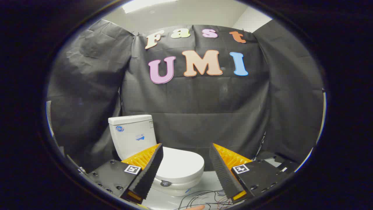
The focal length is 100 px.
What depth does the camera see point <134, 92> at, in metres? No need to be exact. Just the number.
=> 0.86
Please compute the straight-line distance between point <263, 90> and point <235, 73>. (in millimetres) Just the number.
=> 346
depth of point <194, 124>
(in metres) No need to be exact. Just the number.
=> 0.82
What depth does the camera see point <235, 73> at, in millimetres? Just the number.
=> 724
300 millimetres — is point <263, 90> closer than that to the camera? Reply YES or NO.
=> NO
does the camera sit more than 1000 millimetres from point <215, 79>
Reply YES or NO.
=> NO
